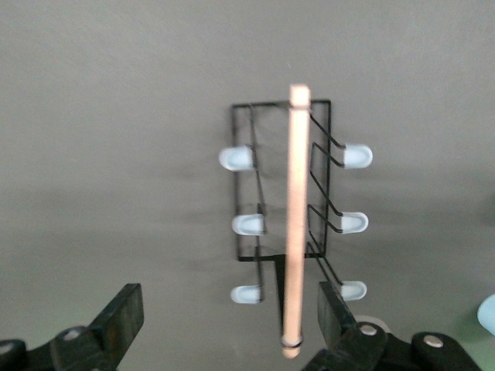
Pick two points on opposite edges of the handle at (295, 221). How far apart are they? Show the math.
Physical span: about 1.5 cm
Edge pixels: (287, 221), (305, 221)
Span in pixels = 305 - 287 = 18 px
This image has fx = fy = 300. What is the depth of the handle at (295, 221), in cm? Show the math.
Distance from the camera = focal length * physical span / span in pixels = 300 * 1.5 / 18 = 25.0 cm
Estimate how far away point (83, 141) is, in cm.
41.5
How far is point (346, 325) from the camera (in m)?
0.113
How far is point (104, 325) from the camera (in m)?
0.115
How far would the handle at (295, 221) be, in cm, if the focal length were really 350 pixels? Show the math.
Distance from the camera = focal length * physical span / span in pixels = 350 * 1.5 / 18 = 29.2 cm
